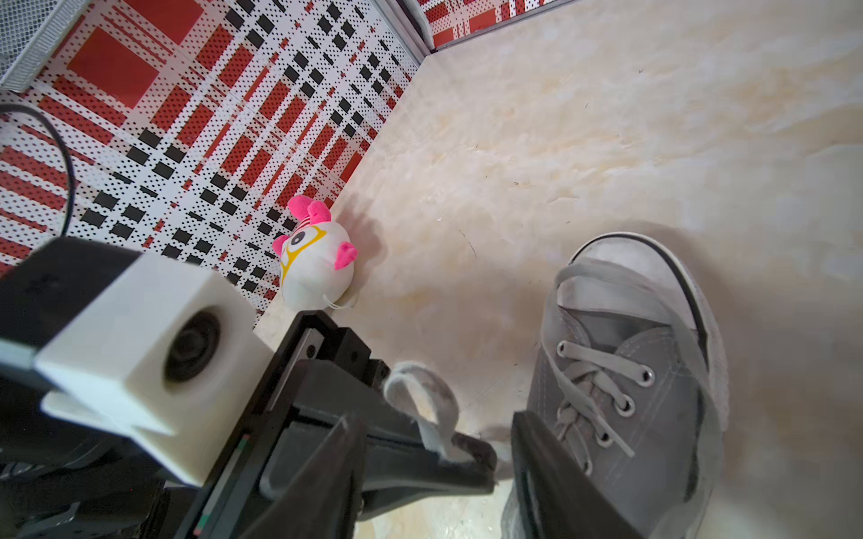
Suppose a caption reads 'the grey sneaker appears on the right side of the pink-striped plush toy'. Is the caption in error?
[A] yes [B] no
=> [B]
When adding a border on one side to centre the grey sneaker, which side is left without a border, left or right?
[A] left [B] right
=> [A]
In standard image coordinates, where y grows downward, which of the pink-striped plush toy or the grey sneaker has the larger y value?
[A] the pink-striped plush toy [B] the grey sneaker
=> [B]
In the camera image, if the gripper moves a little to the left, is it moving toward or away from the pink-striped plush toy?
[A] toward [B] away from
=> [A]
